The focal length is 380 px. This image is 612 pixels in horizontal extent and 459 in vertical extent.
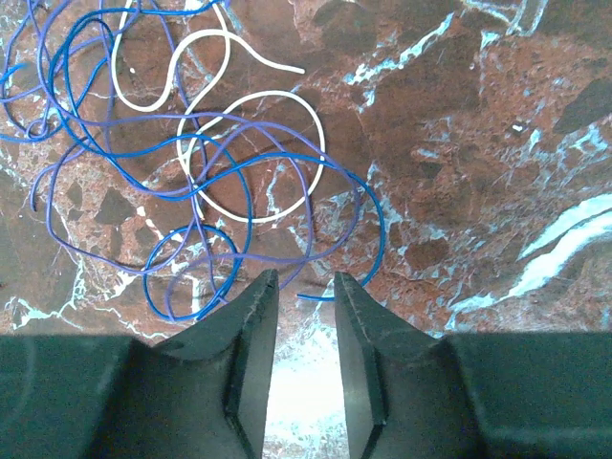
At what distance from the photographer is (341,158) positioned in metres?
0.185

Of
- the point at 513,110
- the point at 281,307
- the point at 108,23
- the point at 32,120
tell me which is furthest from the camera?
the point at 32,120

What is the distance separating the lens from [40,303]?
0.256 metres

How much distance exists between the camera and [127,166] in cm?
22.6

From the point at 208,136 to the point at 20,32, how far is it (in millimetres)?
161

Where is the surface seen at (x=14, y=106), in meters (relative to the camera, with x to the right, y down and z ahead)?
(-0.199, -0.085, 0.252)

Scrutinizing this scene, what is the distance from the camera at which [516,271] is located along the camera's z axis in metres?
0.165

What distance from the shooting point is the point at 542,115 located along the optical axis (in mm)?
158

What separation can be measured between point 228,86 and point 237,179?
0.165ft

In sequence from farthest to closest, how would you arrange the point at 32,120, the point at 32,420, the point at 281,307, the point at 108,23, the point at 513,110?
1. the point at 32,120
2. the point at 108,23
3. the point at 281,307
4. the point at 513,110
5. the point at 32,420

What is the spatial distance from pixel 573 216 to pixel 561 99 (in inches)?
1.94

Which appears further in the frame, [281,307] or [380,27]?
[281,307]

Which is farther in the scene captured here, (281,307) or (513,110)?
(281,307)

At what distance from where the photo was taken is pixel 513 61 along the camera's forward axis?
0.525 ft

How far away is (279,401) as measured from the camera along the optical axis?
0.204m

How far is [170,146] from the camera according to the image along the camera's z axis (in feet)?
0.707

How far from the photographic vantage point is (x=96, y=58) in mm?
228

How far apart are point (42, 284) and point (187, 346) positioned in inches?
9.58

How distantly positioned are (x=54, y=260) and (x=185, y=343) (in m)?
0.229

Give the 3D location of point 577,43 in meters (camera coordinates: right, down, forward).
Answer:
(0.111, -0.078, 0.153)

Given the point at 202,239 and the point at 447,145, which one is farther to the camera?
the point at 202,239

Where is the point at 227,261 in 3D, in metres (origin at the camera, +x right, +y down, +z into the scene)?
(-0.045, 0.016, 0.209)

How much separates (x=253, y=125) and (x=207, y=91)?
0.139ft
